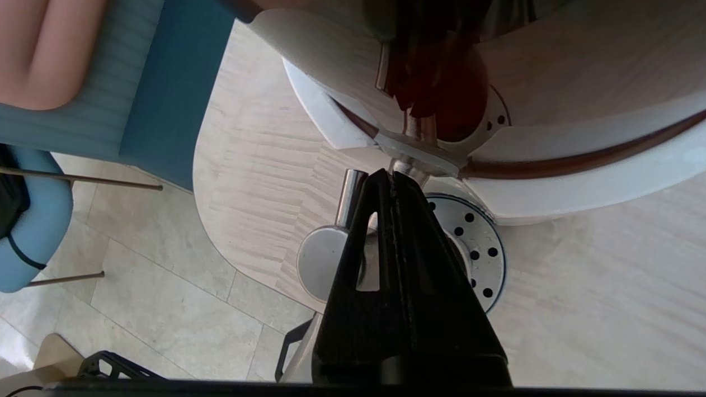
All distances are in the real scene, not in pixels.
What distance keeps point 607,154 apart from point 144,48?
1.162 m

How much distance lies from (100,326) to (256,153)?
166.4 centimetres

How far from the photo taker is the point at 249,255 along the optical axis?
446mm

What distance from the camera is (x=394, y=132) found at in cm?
13.5

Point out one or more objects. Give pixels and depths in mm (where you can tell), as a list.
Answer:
- drip tray (478, 244): 298 mm
- steel tap (352, 191)

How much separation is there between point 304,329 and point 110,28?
93.4 centimetres

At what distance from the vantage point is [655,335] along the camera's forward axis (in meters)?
0.284

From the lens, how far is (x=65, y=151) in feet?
2.947

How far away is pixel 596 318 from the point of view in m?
0.300

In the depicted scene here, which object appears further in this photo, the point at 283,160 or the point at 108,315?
the point at 108,315

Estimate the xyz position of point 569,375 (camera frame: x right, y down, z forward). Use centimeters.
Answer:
(18.6, 15.2, 30.6)

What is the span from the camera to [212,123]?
48.0 centimetres

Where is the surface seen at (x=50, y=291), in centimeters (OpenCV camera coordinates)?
(-149.4, 45.7, 176.6)

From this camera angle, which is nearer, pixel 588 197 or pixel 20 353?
pixel 588 197

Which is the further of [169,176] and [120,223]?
[120,223]

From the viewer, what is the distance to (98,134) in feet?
3.123

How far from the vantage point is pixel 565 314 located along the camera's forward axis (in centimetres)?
30.9

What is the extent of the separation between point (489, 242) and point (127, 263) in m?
1.690
